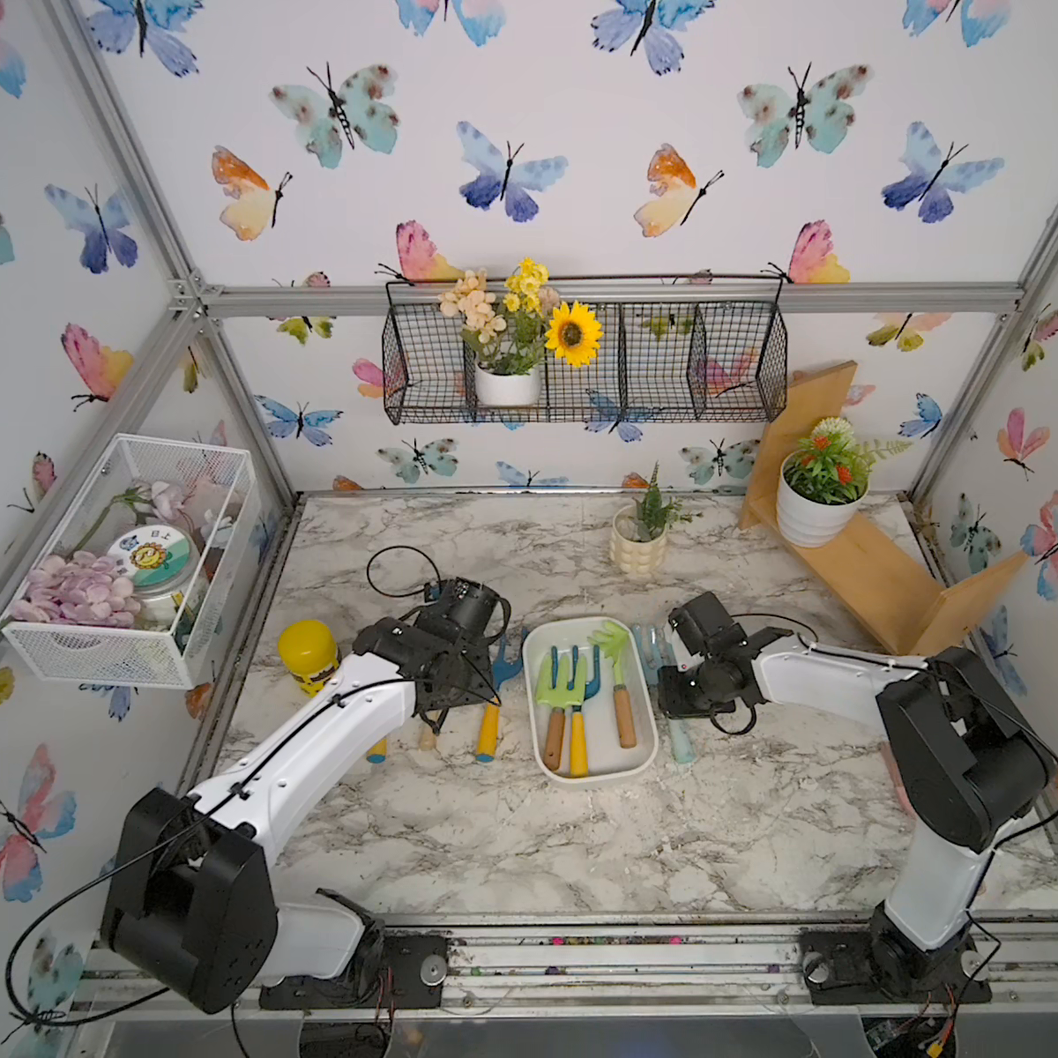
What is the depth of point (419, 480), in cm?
125.9
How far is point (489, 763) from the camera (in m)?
0.909
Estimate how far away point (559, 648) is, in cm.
100.7
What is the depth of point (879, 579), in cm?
101.9
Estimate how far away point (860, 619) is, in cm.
97.6
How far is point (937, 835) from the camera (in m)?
0.523
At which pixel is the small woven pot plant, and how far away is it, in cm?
(638, 532), 104.4 cm
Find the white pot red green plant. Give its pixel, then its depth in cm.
(819, 492), 96.7 cm
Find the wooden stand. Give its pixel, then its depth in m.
(876, 575), 1.033 m
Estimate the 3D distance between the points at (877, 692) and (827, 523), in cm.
51.9
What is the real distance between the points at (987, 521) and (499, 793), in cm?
88.7
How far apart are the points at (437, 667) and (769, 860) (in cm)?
52.8
